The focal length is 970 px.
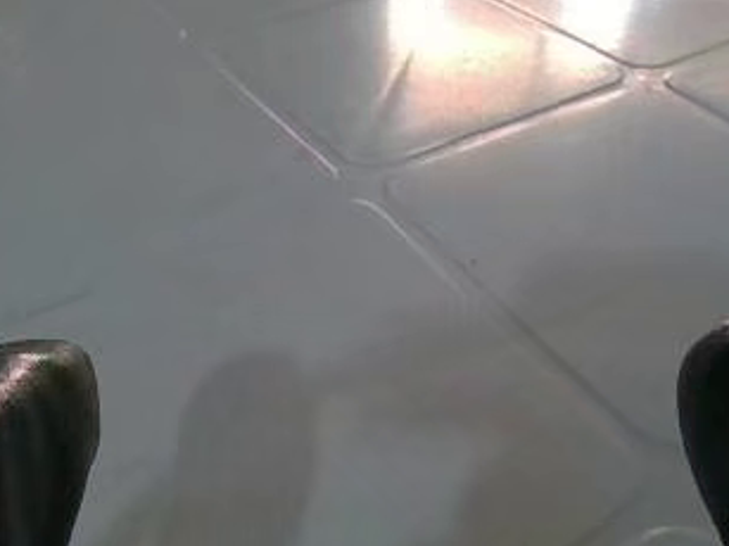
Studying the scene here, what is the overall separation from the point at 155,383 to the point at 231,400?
0.58 inches

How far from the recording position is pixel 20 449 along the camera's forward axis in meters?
0.081

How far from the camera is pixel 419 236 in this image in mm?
216

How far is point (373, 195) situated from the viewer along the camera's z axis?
0.231 metres

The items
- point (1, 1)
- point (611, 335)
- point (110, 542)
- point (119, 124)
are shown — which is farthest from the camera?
point (1, 1)

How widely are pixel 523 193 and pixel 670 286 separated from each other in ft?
0.149

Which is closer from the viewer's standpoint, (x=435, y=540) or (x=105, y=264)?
(x=435, y=540)

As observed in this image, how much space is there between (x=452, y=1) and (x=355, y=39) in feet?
0.172

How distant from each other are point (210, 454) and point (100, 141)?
0.393 feet

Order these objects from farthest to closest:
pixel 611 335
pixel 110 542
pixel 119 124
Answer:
pixel 119 124
pixel 611 335
pixel 110 542

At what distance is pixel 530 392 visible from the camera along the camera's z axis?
0.173 m

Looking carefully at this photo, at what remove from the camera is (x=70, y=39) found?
31.3cm

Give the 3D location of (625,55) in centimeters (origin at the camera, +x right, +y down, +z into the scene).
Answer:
(8.1, -6.7, 30.8)

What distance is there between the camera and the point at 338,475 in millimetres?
156

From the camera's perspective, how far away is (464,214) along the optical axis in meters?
0.224

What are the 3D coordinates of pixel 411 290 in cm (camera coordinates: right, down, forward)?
(1.0, 0.4, 19.8)

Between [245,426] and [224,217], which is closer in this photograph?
[245,426]

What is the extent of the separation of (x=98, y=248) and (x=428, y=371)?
0.080 metres

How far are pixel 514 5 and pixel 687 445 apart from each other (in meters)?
0.270

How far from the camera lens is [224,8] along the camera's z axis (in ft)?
1.106

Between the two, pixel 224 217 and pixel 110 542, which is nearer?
pixel 110 542

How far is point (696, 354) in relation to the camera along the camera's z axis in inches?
3.97

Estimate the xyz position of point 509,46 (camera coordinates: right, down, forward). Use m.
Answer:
(0.046, -0.071, 0.313)
